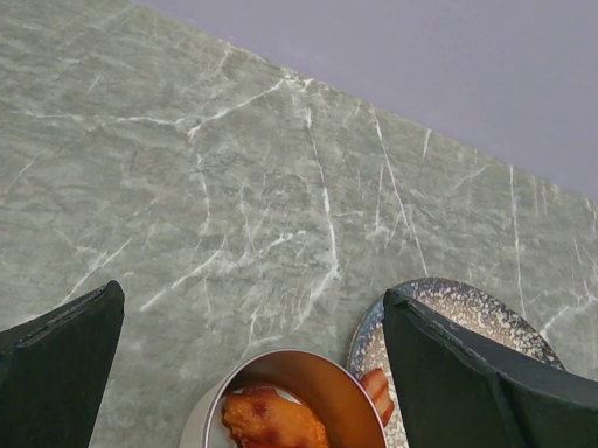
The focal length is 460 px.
[request] how far away is the point at (67,92) from the camera in this shot
A. 0.377 meters
B. 0.209 meters
C. 0.116 meters
[reply] A. 0.377 meters
[request] The point at (402,139) vs the point at (199,50): is the first one farther from the camera?
A. Yes
B. No
[reply] A. Yes
[request] The point at (314,224) and the point at (477,34): which is further from the camera?
A. the point at (314,224)
B. the point at (477,34)
[reply] B. the point at (477,34)
[request] From where this photo was taken, how far away is the point at (446,49)?
A. 1.177 meters
B. 0.545 meters
[reply] B. 0.545 meters
